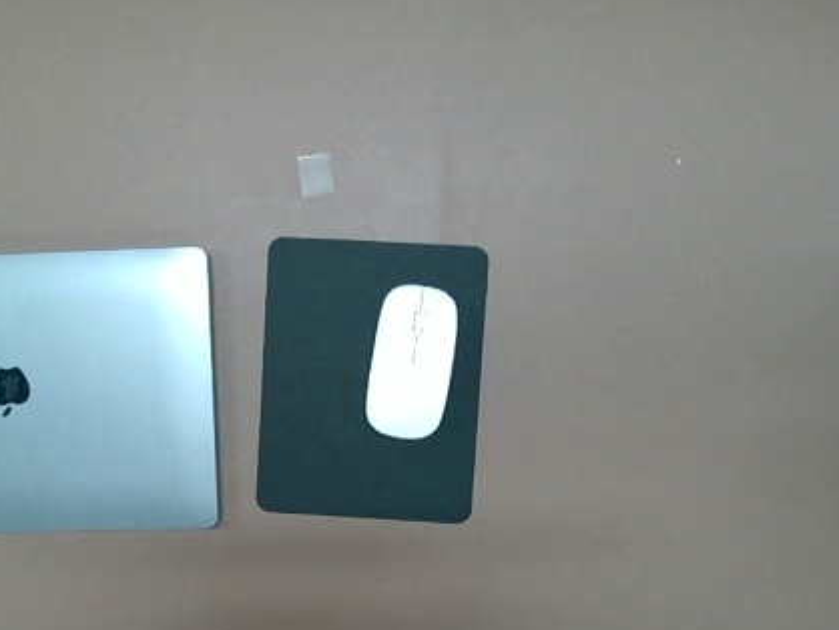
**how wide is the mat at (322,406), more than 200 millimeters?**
no

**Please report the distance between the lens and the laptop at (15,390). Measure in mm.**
roughly 590 millimeters

